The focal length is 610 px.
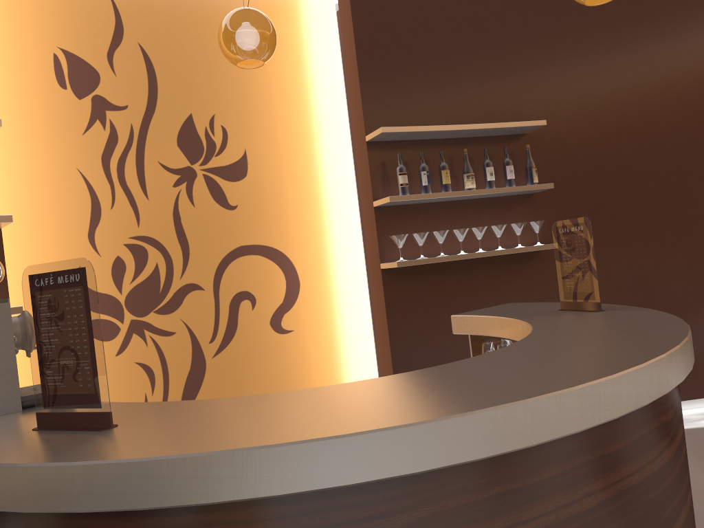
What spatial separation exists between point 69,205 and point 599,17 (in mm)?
4043

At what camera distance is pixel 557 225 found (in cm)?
283

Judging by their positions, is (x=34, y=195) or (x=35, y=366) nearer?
(x=35, y=366)

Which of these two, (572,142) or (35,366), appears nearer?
(35,366)

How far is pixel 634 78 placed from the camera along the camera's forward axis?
466cm

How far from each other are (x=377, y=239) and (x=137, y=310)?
1.67m

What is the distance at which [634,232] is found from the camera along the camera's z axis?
4.64 meters

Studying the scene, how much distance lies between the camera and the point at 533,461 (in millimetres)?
1334

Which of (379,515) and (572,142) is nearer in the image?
(379,515)

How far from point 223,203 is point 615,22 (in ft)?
10.7

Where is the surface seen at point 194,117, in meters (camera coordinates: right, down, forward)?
(-1.12, -1.03, 4.31)

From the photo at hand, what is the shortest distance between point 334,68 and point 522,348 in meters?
3.59

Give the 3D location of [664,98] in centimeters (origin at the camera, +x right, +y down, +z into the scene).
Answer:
(239, -127, 467)

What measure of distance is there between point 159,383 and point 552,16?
12.8 ft

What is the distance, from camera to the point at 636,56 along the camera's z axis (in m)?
4.66

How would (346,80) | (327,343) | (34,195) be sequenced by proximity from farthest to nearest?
(346,80) → (327,343) → (34,195)

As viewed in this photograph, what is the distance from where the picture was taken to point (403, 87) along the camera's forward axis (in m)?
4.25

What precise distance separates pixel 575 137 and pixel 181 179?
291 centimetres

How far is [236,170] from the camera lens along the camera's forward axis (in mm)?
4445

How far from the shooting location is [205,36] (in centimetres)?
439

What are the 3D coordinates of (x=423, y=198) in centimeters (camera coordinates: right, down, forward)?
(46, -43, 398)

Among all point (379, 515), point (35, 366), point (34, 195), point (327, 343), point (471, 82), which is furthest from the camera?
point (327, 343)

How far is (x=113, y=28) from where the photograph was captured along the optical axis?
4.07 metres
